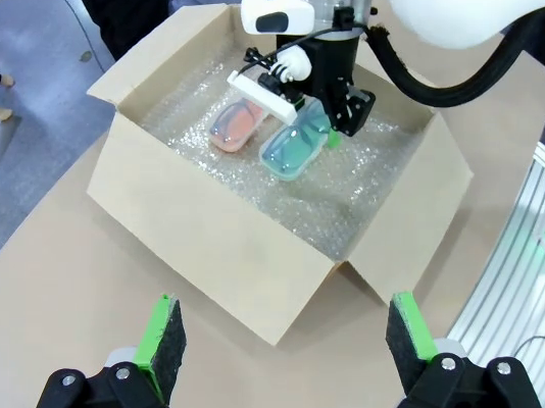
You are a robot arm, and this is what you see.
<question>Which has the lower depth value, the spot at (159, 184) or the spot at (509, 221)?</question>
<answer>the spot at (159, 184)</answer>
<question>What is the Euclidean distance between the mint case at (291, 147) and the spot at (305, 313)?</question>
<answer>21.7 cm</answer>
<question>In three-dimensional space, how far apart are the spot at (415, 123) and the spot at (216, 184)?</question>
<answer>29.8 cm</answer>
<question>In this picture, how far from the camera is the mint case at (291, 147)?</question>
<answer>47.0 cm</answer>
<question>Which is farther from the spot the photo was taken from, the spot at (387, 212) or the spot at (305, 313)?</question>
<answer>the spot at (305, 313)</answer>
